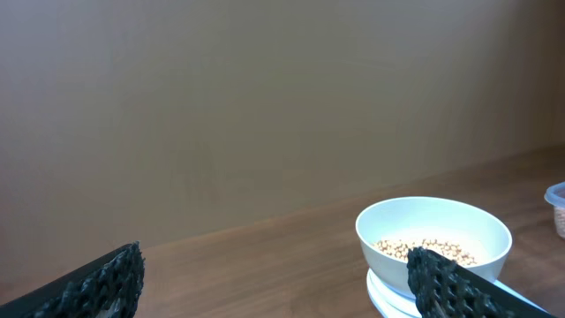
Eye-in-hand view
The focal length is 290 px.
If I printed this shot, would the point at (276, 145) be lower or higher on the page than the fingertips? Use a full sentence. The point at (276, 145) is higher in the shot.
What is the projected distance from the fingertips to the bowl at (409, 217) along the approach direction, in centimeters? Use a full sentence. The approach depth from the fingertips to the bowl at (409, 217) is about 27.4 cm.
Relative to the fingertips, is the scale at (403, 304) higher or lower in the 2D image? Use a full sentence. In the 2D image, the scale at (403, 304) appears lower than the fingertips.
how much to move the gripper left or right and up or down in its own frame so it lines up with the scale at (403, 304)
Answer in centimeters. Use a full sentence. To center the scale at (403, 304) on the tool axis, the gripper moves 13.6 cm right and 21.6 cm down.
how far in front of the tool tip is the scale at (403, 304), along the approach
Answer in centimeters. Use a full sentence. The fingertips would draw level with the scale at (403, 304) after a forward move of 14.7 cm.
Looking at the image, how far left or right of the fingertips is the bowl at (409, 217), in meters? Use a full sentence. The lateral move that lines the hand up with the bowl at (409, 217) is 0.188 m right.
